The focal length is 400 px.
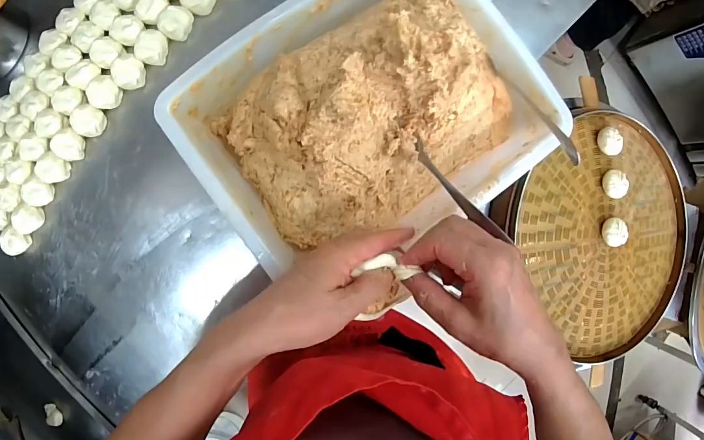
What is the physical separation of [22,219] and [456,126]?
1.878 ft

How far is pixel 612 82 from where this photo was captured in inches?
52.43

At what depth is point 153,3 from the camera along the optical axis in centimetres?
41.8

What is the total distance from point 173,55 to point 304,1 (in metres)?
0.223

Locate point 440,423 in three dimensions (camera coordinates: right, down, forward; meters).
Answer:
(0.061, 0.133, 0.233)

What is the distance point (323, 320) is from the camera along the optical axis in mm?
252

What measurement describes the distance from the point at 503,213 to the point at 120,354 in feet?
2.092

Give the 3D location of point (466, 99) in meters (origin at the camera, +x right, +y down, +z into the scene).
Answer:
(0.118, -0.125, 0.385)

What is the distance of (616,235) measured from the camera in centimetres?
63.9

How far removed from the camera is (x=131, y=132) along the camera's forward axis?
46.1cm

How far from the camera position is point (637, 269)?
703mm

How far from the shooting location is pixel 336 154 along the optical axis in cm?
37.3

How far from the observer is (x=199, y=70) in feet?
1.162

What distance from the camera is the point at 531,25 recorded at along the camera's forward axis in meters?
0.488

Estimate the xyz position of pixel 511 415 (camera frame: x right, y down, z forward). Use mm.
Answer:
(121, 142, 253)
